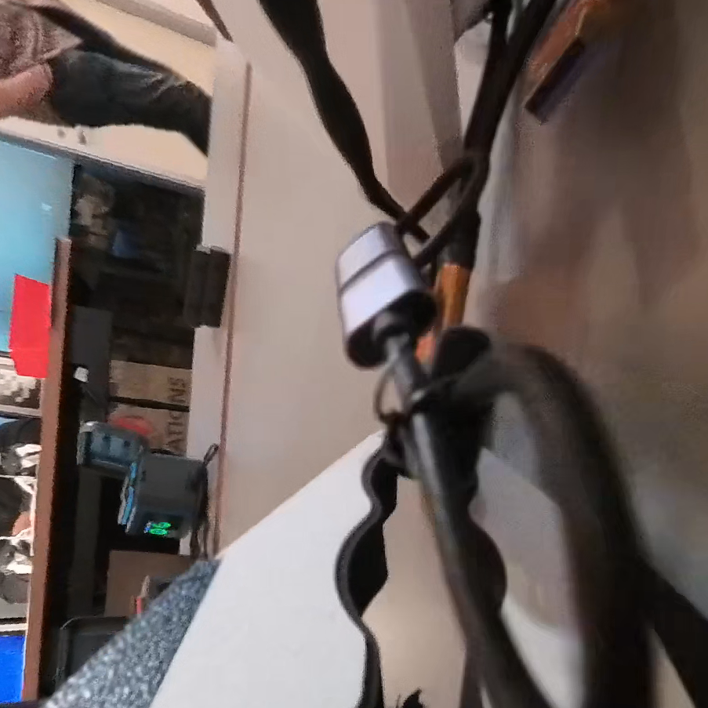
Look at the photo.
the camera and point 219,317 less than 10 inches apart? No.
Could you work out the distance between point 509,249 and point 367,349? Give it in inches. I'd say 2.5 inches.
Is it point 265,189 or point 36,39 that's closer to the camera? It looks like point 265,189 is nearer.
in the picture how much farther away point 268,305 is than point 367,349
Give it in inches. Point 268,305 sits 10.6 inches further back.
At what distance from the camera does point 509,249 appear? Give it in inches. It's 6.4 inches away.
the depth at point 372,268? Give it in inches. Somewhere near 4.9 inches.
